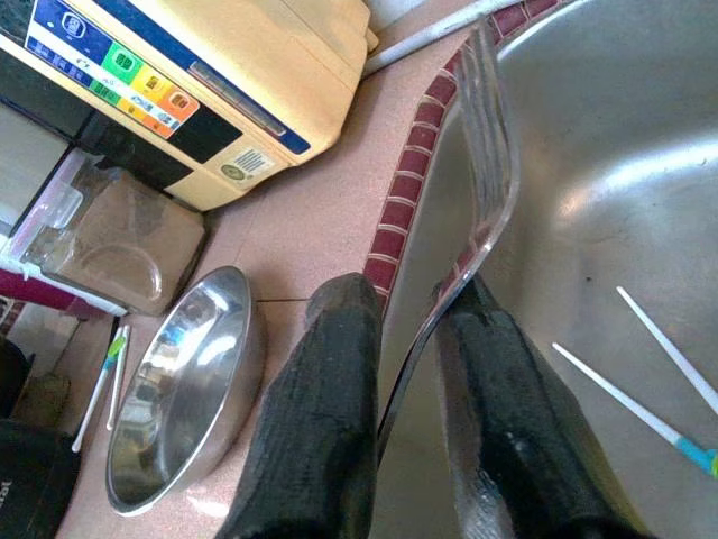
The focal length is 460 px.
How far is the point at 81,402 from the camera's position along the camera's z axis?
50.0 centimetres

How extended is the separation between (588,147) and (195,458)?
12.13 inches

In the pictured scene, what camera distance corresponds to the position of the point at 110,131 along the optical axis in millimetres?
356

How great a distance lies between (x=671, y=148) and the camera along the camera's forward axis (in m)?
0.284

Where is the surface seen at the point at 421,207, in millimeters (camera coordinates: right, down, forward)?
(37, -34, 265)

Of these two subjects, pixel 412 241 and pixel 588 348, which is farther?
pixel 588 348

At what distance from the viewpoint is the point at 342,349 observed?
6.7 centimetres

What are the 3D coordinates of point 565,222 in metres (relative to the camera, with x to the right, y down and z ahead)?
(0.149, -0.030, 0.319)

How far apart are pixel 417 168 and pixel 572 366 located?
165 millimetres

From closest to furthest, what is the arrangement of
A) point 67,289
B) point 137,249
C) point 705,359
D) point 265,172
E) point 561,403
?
point 561,403
point 705,359
point 265,172
point 137,249
point 67,289

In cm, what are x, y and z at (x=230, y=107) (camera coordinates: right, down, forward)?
(-8.3, -10.2, 28.8)

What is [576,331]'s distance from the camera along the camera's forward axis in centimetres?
30.2

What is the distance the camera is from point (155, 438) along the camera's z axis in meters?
0.318

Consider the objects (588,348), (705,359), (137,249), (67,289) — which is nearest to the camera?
(705,359)

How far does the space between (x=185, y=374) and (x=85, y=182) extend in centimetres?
19.4

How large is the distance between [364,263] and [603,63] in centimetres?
18.1

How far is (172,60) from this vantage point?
0.264 metres

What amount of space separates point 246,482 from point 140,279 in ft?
1.312

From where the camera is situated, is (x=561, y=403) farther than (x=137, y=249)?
No

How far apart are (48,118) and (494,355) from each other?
1.437 ft

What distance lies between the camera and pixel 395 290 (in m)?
0.245

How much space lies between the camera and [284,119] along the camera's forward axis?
289 millimetres

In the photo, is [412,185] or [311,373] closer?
[311,373]
